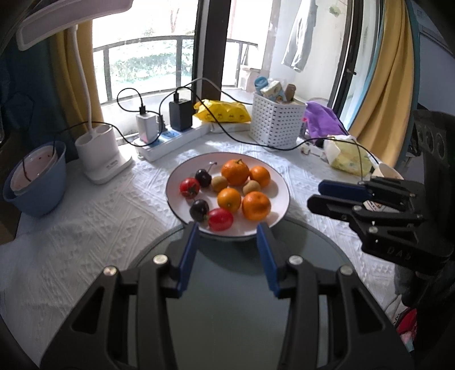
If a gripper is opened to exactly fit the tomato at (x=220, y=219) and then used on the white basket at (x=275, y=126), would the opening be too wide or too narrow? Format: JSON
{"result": "too narrow"}
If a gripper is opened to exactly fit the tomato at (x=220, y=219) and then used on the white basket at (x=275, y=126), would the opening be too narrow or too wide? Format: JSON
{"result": "too narrow"}
